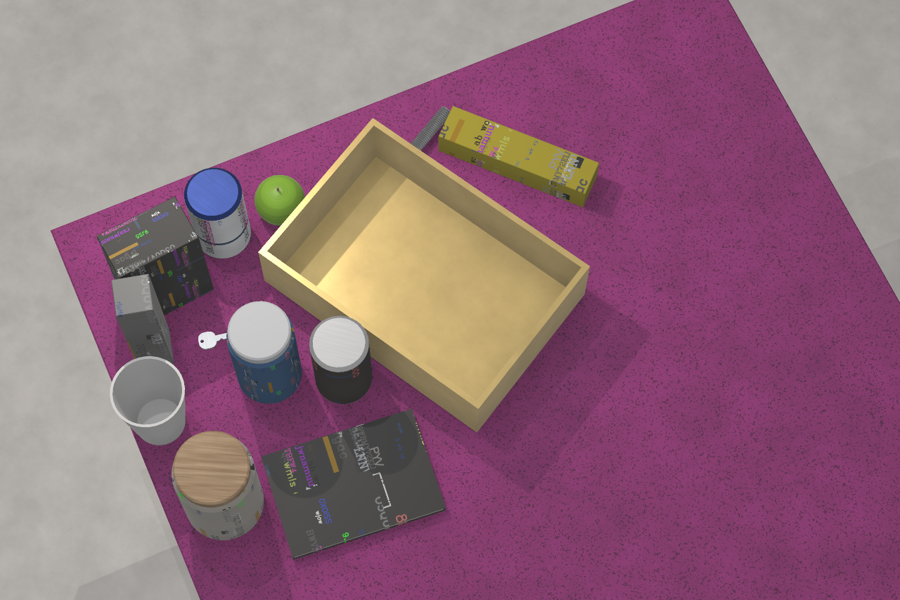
**camera to the surface at 562,196 distance pls
Answer in feet. Tell me briefly.**
The camera sees the surface at 562,196 at a depth of 7.7 feet.

**Is the distance from the camera to the can at 218,212 smaller than the distance from the camera to the surface at 851,180? Reply YES or NO.**
YES

**Looking at this photo, what's the depth of the box at 517,156? Answer in feet. Tell me briefly.**
The box at 517,156 is at a depth of 7.6 feet.

**Distance of the surface at 377,353 from camera < 4 feet? Reply YES or NO.**
NO

**Not the pixel distance, the real one: how far is the surface at 774,114 from the surface at 294,267? Answer in feet. Tell me briefly.**
The straight-line distance between the surface at 774,114 and the surface at 294,267 is 2.0 feet.

**Give the depth of the surface at 774,114 relative to the camera. Answer in feet. Tell me briefly.**
The camera is separated from the surface at 774,114 by 7.9 feet.

**Could you estimate how far the surface at 294,267 is from the camera? Answer in feet. Tell me briefly.**
The surface at 294,267 sits 7.6 feet from the camera.

